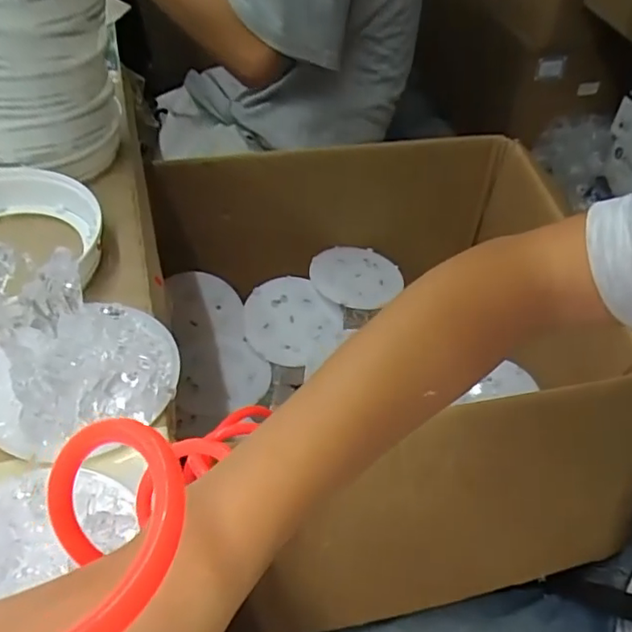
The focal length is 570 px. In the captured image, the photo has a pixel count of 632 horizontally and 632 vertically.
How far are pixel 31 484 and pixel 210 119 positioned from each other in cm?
73.7

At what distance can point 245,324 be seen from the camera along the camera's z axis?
2.494 ft

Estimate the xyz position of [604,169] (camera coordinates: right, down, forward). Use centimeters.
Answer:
(74.4, -37.8, 142.7)

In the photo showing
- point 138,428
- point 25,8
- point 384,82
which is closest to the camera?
point 138,428

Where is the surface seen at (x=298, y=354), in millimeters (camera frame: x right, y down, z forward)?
(-22, 50, 729)

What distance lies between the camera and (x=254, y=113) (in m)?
0.849

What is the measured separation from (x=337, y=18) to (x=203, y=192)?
0.261m

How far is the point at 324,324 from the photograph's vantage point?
2.500 feet

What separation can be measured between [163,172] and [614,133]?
120.3 cm

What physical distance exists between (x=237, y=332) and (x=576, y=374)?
42.8cm

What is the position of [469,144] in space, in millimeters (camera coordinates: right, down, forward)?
(206, -228, 754)

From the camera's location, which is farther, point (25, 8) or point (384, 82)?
point (384, 82)

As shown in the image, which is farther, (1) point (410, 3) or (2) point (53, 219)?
(1) point (410, 3)

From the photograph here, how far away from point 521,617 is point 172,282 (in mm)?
545

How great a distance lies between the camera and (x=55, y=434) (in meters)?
0.375

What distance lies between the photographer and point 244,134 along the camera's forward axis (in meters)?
0.853

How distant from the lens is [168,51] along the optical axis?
3.567 ft

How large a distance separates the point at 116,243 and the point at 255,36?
290 mm

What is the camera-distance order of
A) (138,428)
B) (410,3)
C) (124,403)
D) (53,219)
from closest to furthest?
1. (138,428)
2. (124,403)
3. (53,219)
4. (410,3)

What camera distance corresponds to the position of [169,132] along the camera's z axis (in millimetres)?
990

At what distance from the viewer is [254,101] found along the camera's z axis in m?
0.842

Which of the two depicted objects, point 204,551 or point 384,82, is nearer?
point 204,551

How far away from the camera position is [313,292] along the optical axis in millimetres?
772
